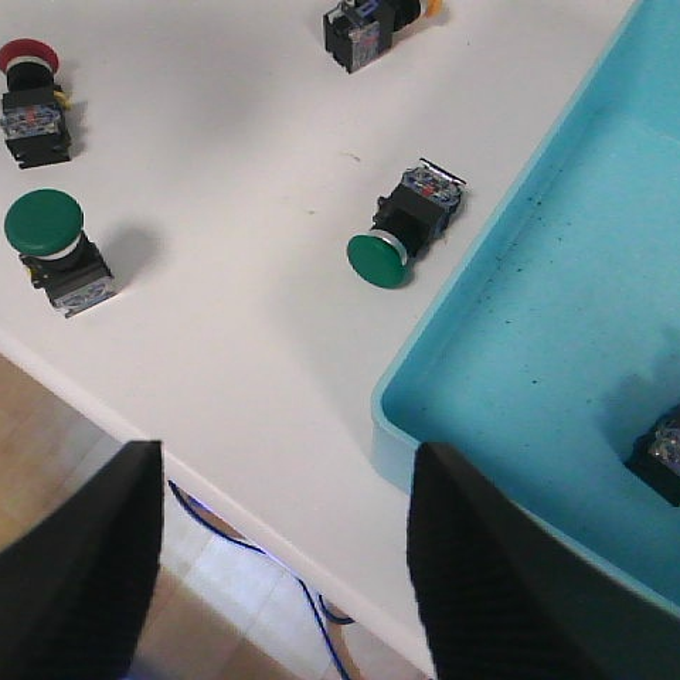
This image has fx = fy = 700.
Question: Could you tell me the width of the green-capped button at pixel (x=44, y=220), in millimeters? Number only.
Answer: 37

Question: Of the red cap at pixel (x=26, y=46) and the green-capped button at pixel (x=44, y=220), which has the smaller depth?
Answer: green-capped button

